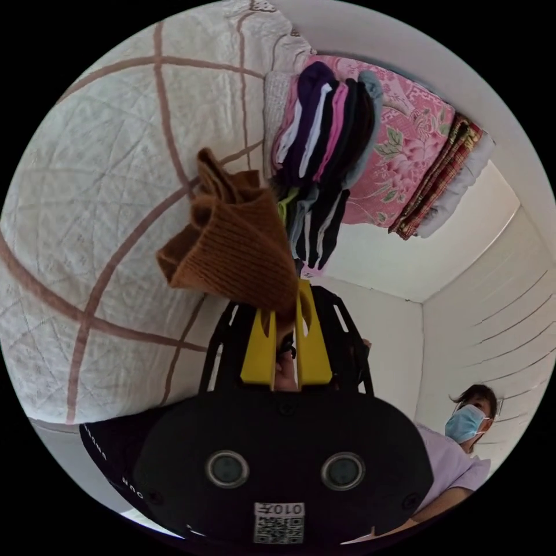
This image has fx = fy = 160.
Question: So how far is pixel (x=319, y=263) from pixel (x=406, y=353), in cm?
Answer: 249.2

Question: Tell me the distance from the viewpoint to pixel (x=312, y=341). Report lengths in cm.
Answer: 7.7

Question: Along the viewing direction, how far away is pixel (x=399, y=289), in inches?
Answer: 97.4

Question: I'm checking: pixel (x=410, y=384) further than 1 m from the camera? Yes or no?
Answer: Yes

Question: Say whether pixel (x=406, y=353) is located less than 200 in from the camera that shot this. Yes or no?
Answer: Yes

